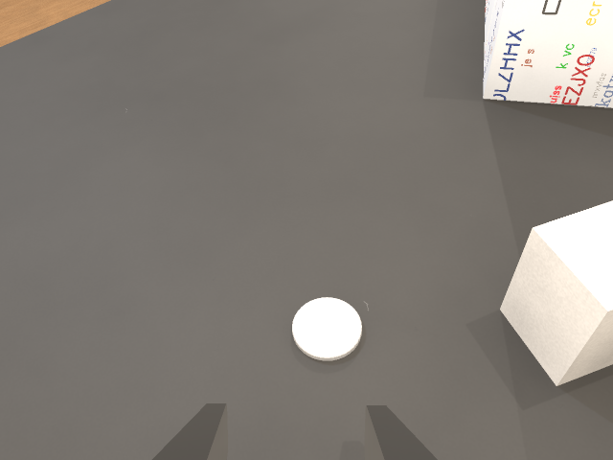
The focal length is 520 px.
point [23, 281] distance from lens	18.2 centimeters
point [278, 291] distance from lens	17.3 centimeters
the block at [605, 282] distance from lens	12.4 centimeters
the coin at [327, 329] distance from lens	16.1 centimeters
